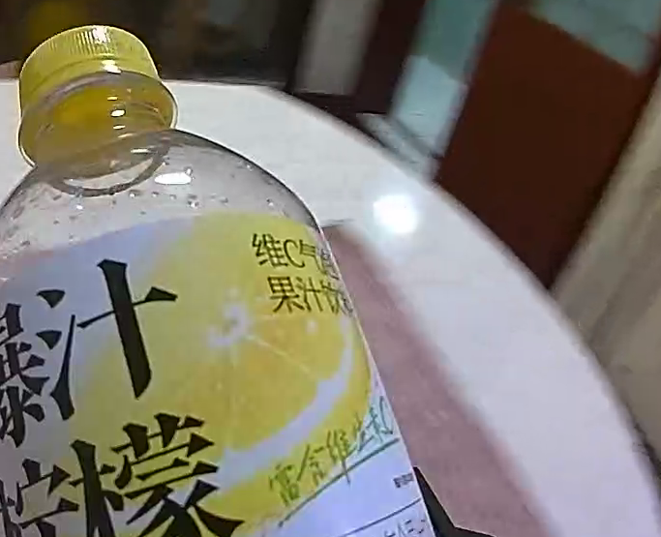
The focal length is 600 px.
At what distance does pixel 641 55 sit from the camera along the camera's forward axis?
165.7 centimetres

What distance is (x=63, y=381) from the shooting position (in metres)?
0.072

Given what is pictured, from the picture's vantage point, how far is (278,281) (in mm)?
86

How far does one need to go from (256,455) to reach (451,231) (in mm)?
532

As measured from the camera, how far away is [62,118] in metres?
0.109

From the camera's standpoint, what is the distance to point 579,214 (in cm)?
182.1

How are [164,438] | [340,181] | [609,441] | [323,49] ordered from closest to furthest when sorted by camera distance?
1. [164,438]
2. [609,441]
3. [340,181]
4. [323,49]

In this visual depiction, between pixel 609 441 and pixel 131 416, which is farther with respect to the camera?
pixel 609 441

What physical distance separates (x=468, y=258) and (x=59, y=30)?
0.653 metres

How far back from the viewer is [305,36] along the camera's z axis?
2.710 meters

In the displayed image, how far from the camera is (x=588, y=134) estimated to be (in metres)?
1.758

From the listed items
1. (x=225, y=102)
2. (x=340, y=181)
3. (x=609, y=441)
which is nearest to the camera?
(x=609, y=441)

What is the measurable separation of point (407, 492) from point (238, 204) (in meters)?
0.051

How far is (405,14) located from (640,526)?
9.322 feet

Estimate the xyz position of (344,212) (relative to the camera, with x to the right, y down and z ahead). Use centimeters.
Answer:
(1.3, -5.1, 54.6)

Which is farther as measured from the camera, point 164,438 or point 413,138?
point 413,138

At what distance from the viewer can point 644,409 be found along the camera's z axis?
1.613m

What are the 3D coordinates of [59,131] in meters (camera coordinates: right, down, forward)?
(-0.053, -0.028, 0.108)

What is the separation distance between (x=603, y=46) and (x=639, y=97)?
1.246ft

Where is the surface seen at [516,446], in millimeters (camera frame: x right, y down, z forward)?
(127, 114, 371)

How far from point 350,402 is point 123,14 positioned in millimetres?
862

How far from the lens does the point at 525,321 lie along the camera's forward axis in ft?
1.628
